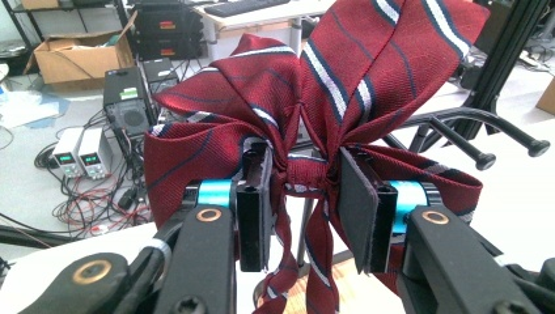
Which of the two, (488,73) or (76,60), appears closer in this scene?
(488,73)

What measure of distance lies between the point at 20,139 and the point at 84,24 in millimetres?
1258

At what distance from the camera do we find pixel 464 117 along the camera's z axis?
0.702 ft

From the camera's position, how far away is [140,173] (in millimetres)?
1360

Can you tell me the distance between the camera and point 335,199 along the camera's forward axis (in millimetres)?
97

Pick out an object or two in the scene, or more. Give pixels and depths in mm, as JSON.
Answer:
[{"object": "power supply units", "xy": [90, 152], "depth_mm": 1282}]

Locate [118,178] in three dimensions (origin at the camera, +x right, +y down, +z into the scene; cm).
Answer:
(-76.3, 10.4, 135.4)

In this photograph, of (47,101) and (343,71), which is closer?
(343,71)

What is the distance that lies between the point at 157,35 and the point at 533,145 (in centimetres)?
265.7

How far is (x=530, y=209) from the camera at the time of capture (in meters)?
0.383

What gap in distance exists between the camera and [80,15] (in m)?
2.320

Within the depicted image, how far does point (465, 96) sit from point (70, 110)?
2735 mm

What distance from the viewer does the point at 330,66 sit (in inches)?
3.73

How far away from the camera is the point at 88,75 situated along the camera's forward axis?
1.992 metres

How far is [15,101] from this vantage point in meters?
1.934

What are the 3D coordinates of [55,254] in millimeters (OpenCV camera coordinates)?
(-270, 119, 342)

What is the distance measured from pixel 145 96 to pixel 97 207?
53.5 cm

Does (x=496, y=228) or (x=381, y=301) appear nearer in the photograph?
(x=381, y=301)
